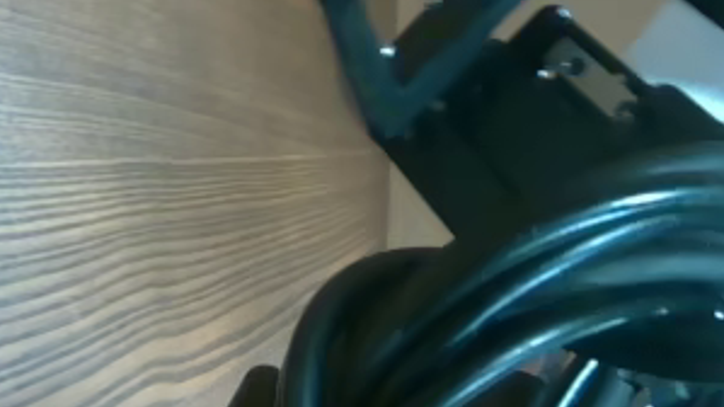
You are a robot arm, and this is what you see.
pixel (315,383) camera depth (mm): 86
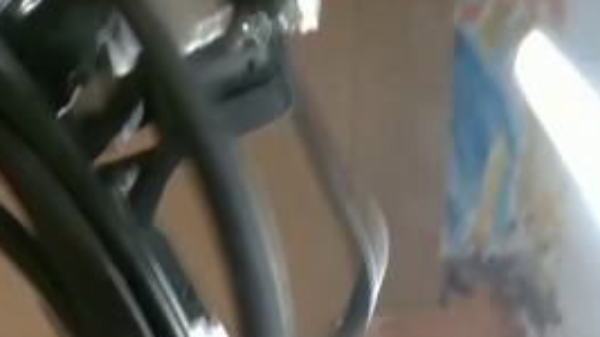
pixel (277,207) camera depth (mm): 914
